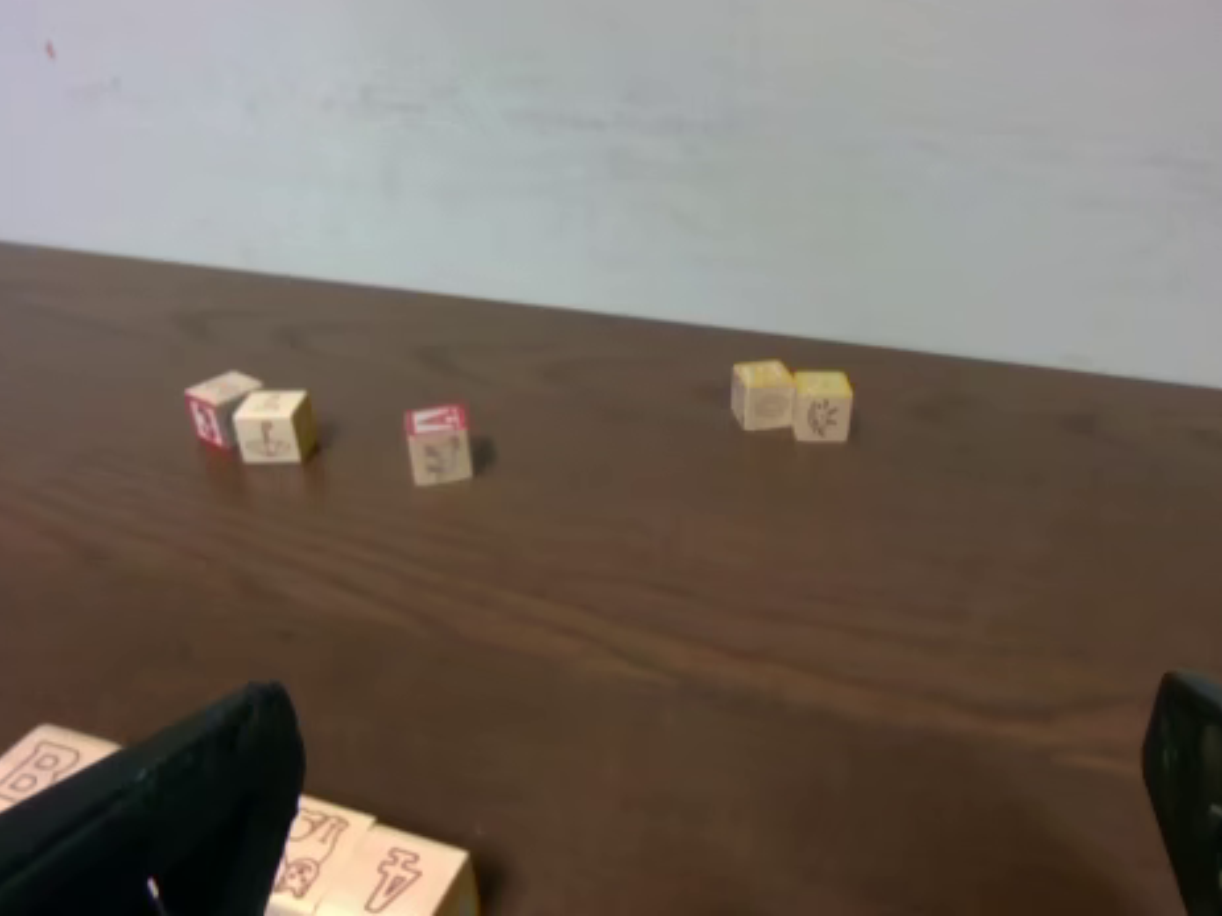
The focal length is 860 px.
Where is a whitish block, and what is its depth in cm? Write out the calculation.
Position in the image: (275, 413)
Edge pixels: (274, 392), (274, 463)
Size in pixels = 463 - 392 = 71 px
Physical size ≈ 3.7 cm
Distance from the camera = focal length * physical size / size in pixels = 860 * 3.7 / 71 = 44.8 cm
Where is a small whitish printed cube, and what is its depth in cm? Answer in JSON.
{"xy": [54, 753], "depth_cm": 25.5}
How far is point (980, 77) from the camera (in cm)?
49.9
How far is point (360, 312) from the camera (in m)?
0.63
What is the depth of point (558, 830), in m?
0.27
